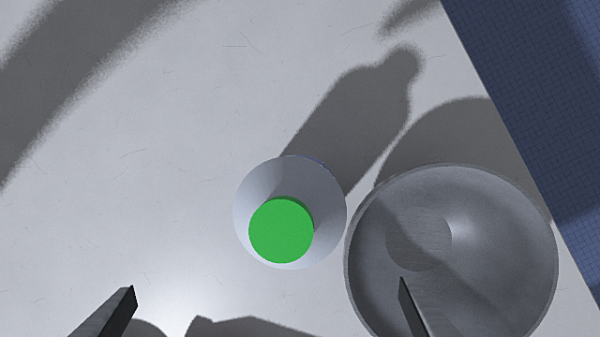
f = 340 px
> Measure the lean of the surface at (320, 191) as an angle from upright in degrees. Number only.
35
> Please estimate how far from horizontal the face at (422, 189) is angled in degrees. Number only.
44
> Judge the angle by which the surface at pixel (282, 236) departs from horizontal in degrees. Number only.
0
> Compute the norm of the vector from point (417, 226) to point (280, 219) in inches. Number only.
7.2
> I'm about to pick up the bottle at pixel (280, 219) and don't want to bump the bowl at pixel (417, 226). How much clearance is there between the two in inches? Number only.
0.3
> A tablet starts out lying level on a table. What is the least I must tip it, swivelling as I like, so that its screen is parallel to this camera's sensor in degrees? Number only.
4
